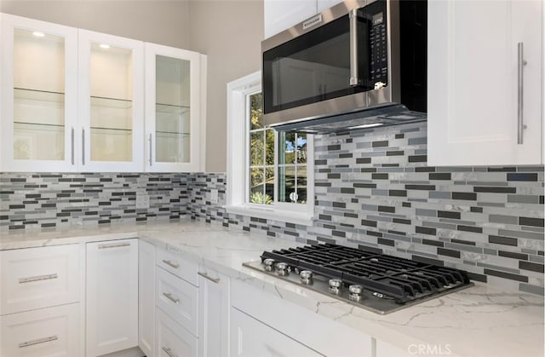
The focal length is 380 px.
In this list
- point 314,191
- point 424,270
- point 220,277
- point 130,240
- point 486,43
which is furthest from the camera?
point 130,240

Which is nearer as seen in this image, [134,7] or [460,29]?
[460,29]

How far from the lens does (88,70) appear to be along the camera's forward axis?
2639mm

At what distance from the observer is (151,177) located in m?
3.24

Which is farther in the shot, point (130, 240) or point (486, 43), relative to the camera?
point (130, 240)

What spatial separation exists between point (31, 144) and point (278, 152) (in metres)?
1.61

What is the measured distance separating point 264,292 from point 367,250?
60 cm

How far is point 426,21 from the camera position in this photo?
4.37ft

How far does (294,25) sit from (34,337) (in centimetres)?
227

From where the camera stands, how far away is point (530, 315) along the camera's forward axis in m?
1.05

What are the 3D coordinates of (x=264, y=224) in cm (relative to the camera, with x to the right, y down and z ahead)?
(-5, 29, 243)

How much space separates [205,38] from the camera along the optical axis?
10.3 feet

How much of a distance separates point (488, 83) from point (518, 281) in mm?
673

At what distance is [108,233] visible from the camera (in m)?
2.49

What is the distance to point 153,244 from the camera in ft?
7.70

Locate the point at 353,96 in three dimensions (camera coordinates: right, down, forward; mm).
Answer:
(282, -283, 1319)

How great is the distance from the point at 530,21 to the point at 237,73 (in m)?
2.03

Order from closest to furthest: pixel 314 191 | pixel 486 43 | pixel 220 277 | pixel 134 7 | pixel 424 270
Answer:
pixel 486 43 < pixel 424 270 < pixel 220 277 < pixel 314 191 < pixel 134 7

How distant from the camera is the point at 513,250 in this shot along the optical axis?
4.12 ft

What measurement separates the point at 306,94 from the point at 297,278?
729 millimetres

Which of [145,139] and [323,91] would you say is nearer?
[323,91]

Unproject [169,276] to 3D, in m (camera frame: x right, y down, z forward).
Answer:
(-0.59, 0.56, 2.16)

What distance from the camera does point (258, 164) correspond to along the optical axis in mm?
2721
